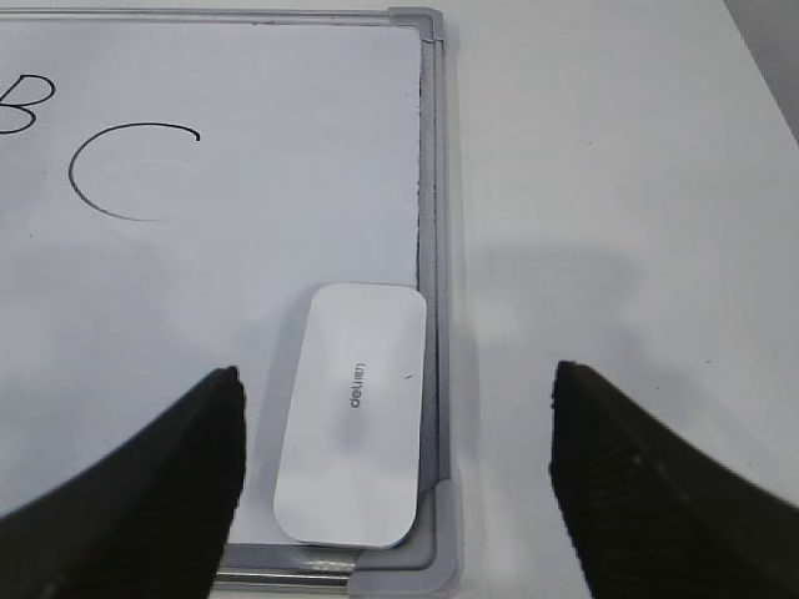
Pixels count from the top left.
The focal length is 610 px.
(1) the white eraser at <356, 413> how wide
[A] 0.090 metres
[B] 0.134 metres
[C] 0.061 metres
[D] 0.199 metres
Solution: C
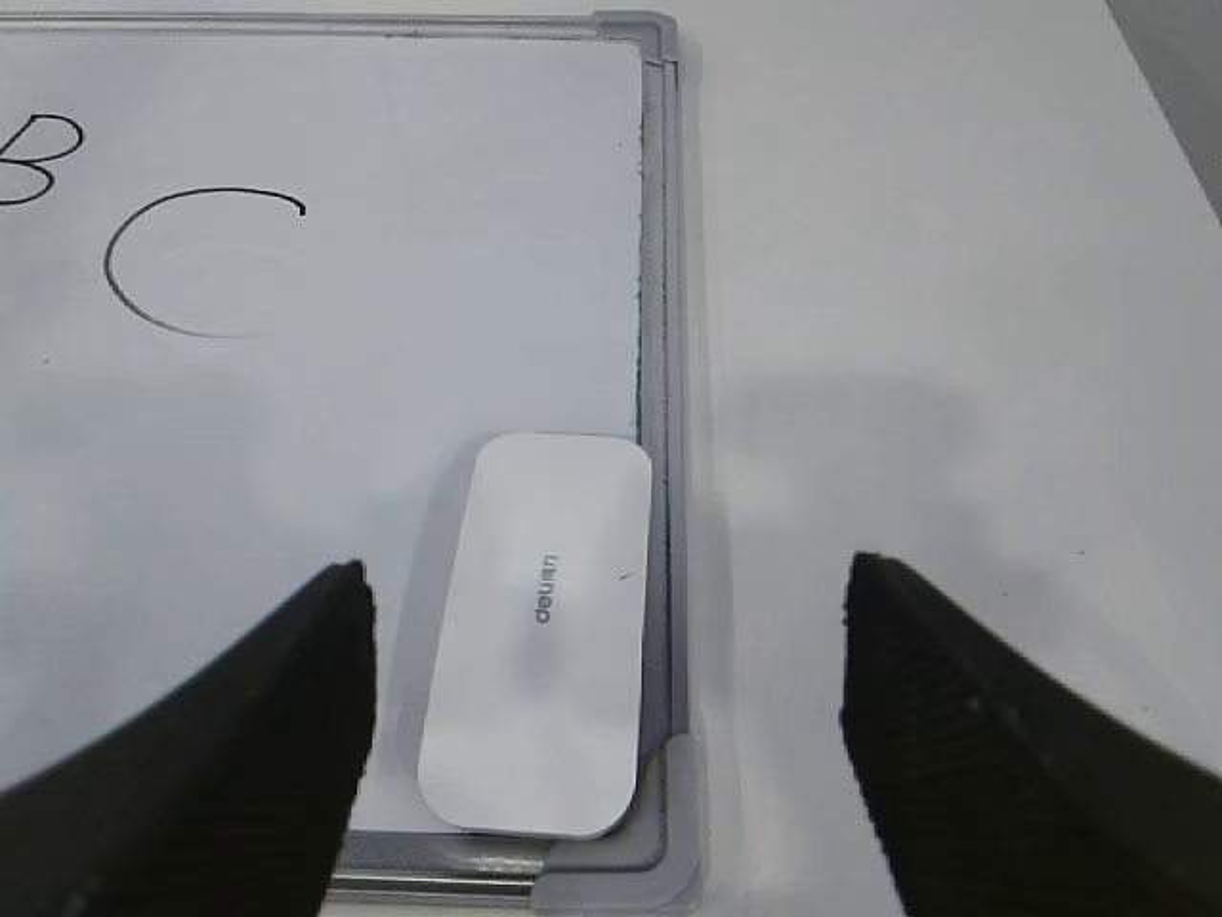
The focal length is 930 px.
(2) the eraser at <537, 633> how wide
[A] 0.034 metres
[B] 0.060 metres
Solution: B
